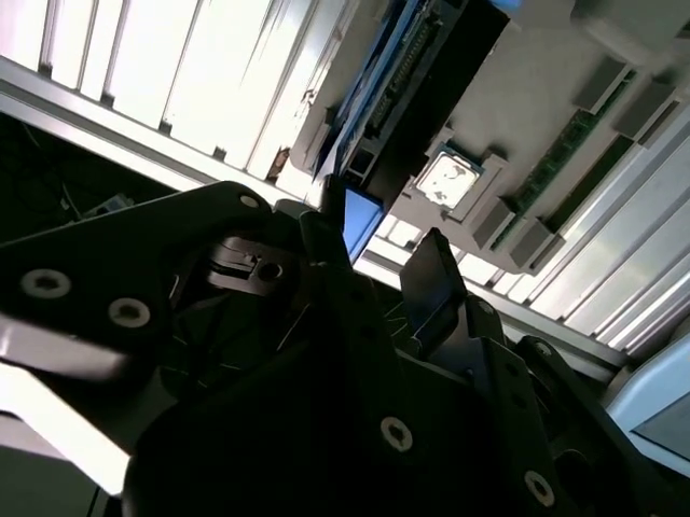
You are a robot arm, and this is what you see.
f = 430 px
Is the distance from the camera to point [78, 178] greater than the distance to point [110, 348]?
A: No B: Yes
Answer:
B: Yes
Can you tell how far point [441, 320] is from the camera?
A: 20.9 centimetres B: 12.8 centimetres C: 34.1 centimetres D: 7.8 centimetres
Answer:
B: 12.8 centimetres
camera distance: point [107, 126] less than point [608, 337]?
A: No B: Yes
Answer:
B: Yes
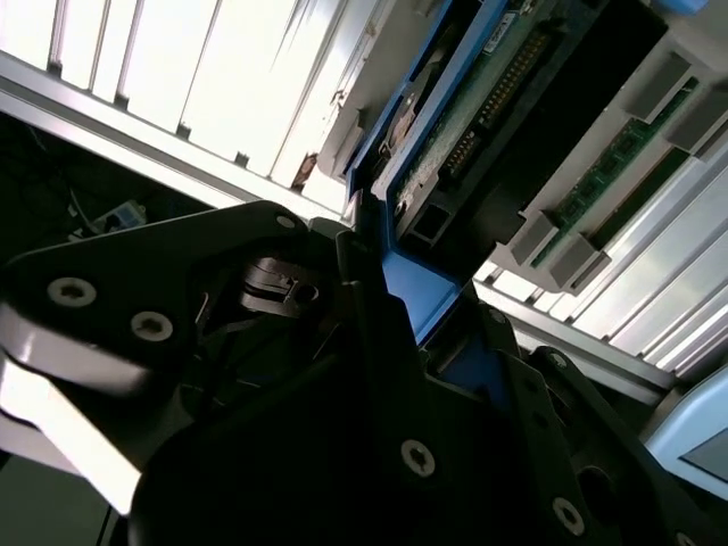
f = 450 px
Is the distance from the camera to point [458, 166] greater than the distance to point [109, 315]?
A: Yes B: No
Answer:
A: Yes
Can you tell how far point [622, 481] is from the camera?
A: 9.3 centimetres B: 16.8 centimetres
Answer:
A: 9.3 centimetres
camera distance: point [678, 396] less than point [635, 221]?
A: Yes B: No
Answer:
B: No
